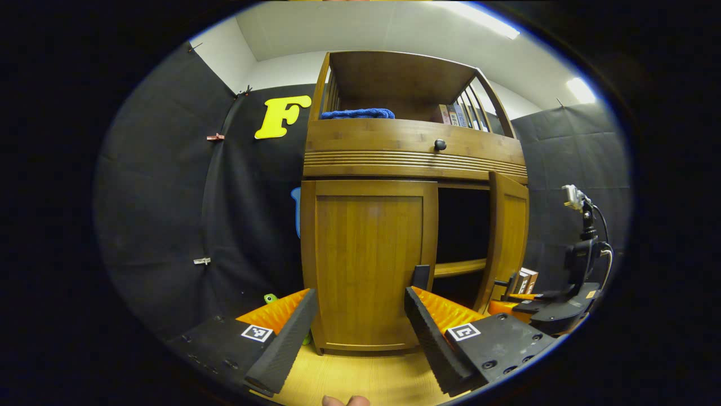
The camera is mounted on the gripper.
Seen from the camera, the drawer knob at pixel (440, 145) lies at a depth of 0.322 m.
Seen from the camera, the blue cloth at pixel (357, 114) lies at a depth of 0.401 m.
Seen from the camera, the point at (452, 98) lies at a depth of 0.634 m.
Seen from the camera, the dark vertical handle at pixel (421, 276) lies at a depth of 0.321 m.
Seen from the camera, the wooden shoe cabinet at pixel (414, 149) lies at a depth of 0.346 m.
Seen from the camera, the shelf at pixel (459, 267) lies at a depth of 0.378 m.
